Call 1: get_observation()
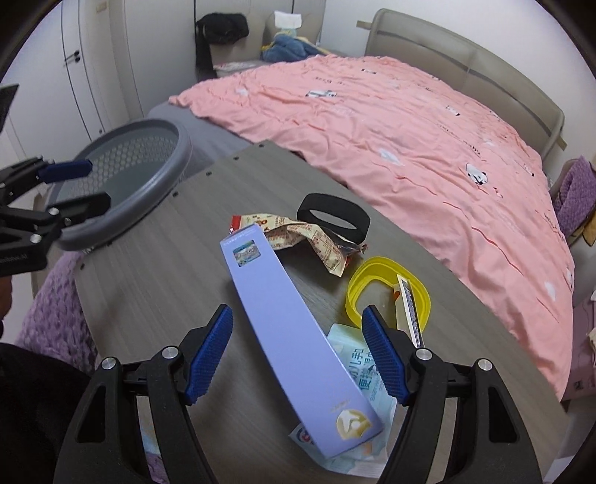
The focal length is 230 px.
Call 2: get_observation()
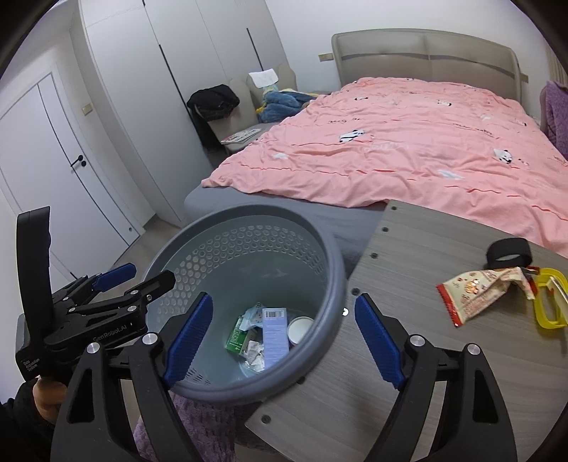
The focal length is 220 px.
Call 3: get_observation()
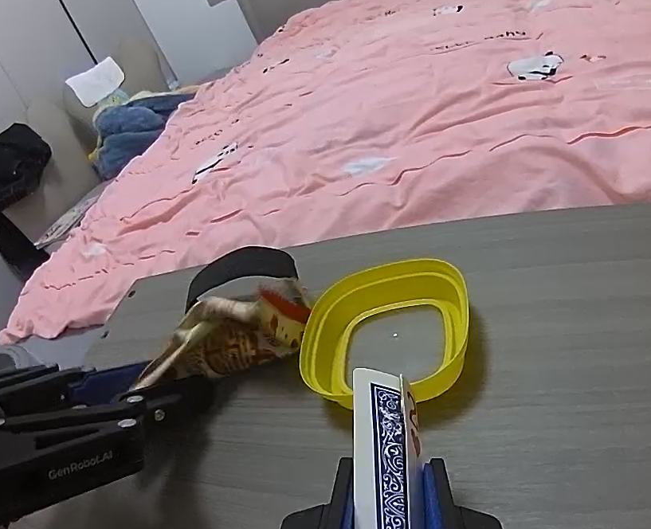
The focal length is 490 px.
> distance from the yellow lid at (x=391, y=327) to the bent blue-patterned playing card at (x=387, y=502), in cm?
12.9 cm.
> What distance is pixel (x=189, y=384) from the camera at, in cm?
21.6 cm.
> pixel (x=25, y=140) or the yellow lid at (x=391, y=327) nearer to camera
The yellow lid at (x=391, y=327).
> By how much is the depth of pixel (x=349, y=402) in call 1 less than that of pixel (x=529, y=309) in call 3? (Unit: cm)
10.8 cm.
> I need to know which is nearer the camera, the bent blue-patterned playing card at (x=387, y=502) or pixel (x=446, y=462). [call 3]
The bent blue-patterned playing card at (x=387, y=502).
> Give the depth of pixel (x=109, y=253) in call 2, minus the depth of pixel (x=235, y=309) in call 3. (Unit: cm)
135.9 cm.
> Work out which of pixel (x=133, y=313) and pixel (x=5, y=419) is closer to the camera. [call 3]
Pixel (x=5, y=419).
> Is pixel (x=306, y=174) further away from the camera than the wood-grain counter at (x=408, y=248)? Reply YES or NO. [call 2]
YES.
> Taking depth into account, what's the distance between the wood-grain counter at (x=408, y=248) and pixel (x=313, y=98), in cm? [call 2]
150.8 cm.
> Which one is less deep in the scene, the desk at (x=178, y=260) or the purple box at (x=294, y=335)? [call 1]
The purple box.
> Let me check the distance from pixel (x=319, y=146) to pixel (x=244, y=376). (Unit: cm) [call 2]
70.9 cm.
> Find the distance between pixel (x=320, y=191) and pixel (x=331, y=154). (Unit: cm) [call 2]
19.6 cm.
